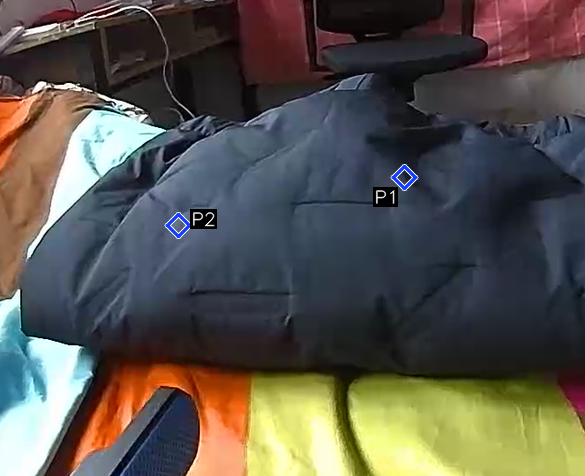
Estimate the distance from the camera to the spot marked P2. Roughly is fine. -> The spot marked P2 sits about 40 cm away.
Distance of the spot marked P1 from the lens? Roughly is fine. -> Roughly 36 cm from the viewpoint.
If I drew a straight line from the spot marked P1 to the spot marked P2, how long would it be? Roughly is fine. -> I'd say 17 cm.
